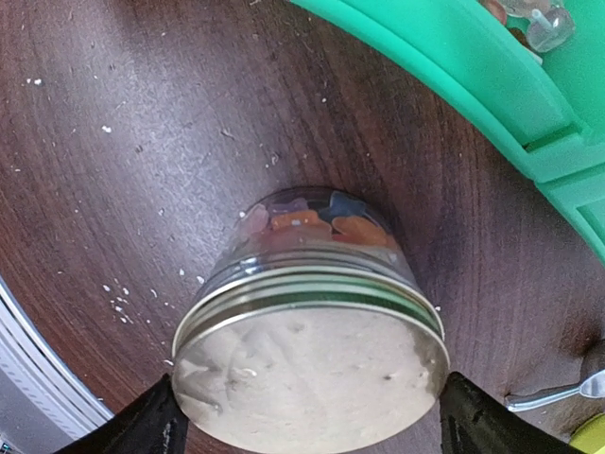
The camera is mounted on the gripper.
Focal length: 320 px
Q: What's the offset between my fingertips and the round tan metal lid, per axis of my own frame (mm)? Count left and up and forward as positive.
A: 5, 20, -9
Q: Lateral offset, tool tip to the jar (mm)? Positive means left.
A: 1
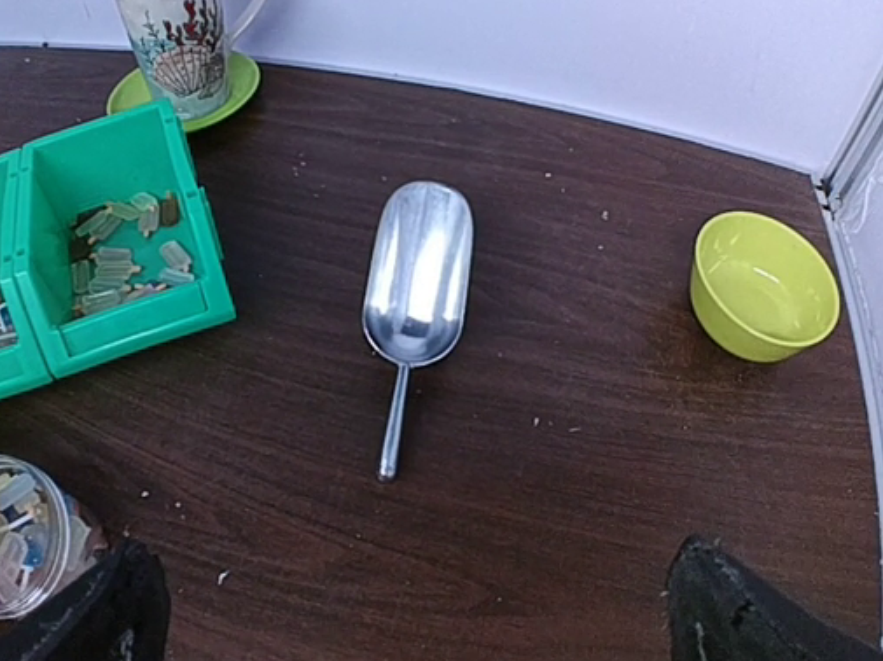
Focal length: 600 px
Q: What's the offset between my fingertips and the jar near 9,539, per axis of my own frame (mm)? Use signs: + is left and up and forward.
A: 198, -128, 90
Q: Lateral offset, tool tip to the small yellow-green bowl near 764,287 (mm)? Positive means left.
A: -260
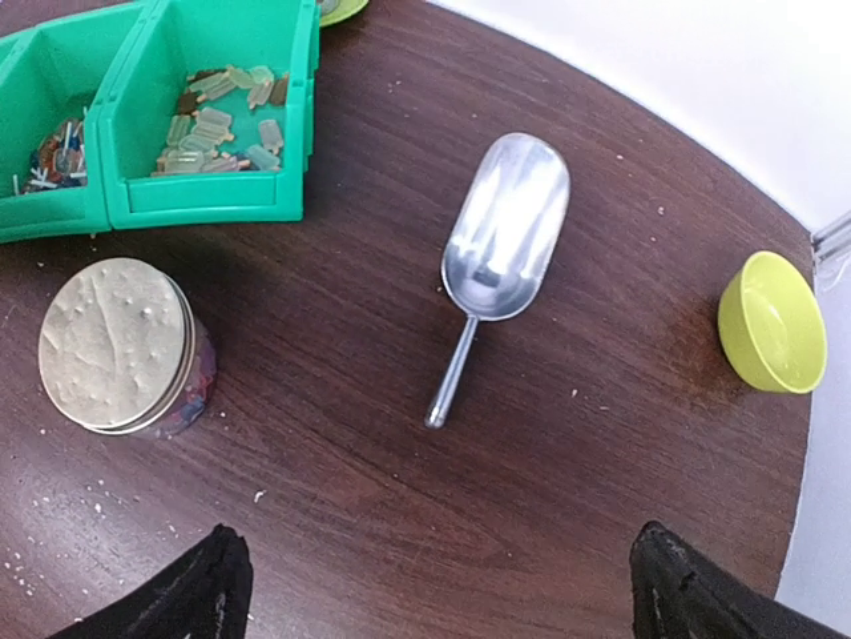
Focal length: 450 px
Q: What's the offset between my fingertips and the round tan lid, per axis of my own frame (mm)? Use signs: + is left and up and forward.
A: 148, 13, 91
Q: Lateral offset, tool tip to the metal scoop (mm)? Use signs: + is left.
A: -35
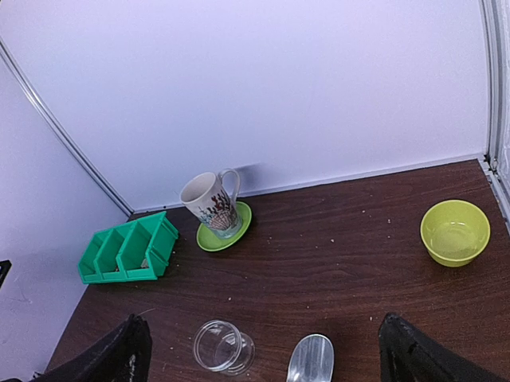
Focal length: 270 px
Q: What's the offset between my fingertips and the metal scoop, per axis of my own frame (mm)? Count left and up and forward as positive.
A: -66, -227, 117
